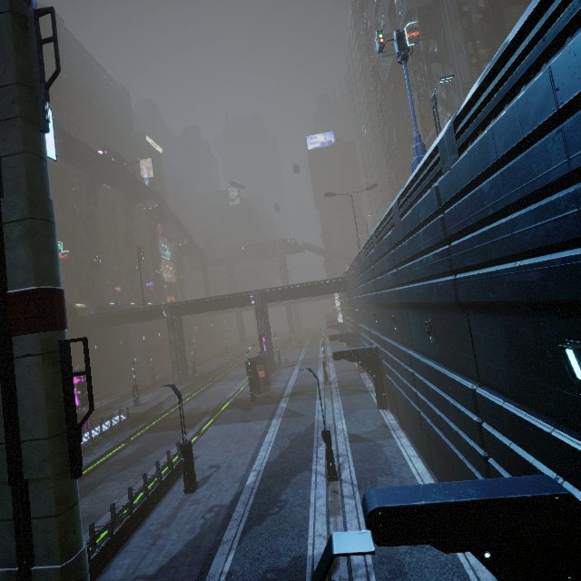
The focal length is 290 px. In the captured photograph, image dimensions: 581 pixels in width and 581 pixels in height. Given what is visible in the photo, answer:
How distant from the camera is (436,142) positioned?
388 inches

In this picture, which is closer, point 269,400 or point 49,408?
point 49,408

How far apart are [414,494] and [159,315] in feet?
142

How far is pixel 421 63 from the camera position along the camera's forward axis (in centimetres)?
3428

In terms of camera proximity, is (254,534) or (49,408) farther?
(254,534)

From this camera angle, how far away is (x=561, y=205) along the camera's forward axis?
4.46 meters

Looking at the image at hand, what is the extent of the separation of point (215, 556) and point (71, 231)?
6356 cm

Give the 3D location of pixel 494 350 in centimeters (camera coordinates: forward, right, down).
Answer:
(725, 508, 151)

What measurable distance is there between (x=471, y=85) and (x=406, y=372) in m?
34.1

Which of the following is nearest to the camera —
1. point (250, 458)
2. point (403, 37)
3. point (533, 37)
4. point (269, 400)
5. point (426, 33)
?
point (533, 37)

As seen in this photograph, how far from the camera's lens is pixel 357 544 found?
12.5 ft

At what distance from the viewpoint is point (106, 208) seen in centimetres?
6844

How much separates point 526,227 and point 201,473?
1929 centimetres

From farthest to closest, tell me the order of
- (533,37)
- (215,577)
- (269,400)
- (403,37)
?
(269,400), (403,37), (215,577), (533,37)

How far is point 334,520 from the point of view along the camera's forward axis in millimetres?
11883

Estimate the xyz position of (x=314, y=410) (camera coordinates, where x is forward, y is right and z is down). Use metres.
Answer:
(24.62, 2.04, 10.20)

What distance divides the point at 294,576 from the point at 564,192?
12871 mm

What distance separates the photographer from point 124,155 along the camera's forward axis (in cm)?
7856

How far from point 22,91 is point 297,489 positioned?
17976 millimetres

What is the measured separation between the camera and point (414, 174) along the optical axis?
1166cm

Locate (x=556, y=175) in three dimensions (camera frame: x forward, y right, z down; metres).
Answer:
(4.48, 4.10, -1.77)

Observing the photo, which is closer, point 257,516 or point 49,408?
point 49,408

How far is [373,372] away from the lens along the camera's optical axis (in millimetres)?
23000
